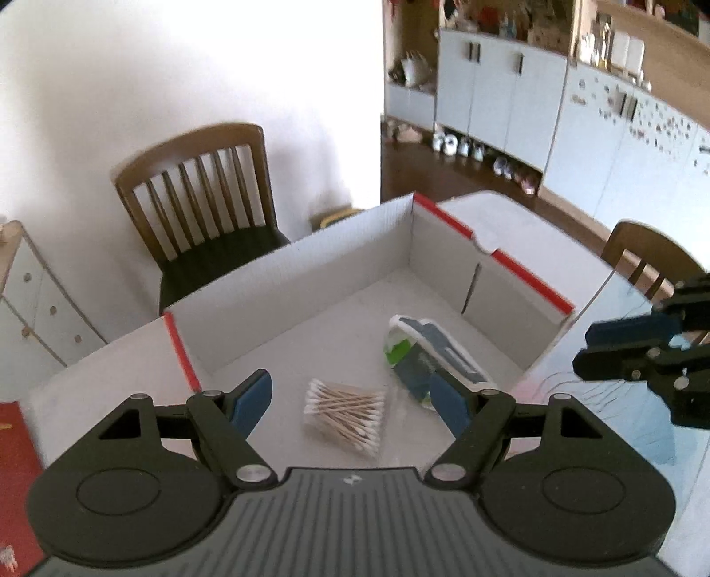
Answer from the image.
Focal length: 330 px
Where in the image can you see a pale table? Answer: 524,218
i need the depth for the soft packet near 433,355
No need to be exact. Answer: It's 0.26m away.
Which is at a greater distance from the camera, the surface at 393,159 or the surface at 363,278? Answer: My answer is the surface at 393,159.
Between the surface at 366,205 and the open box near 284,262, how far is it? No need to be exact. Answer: Approximately 1.17m.
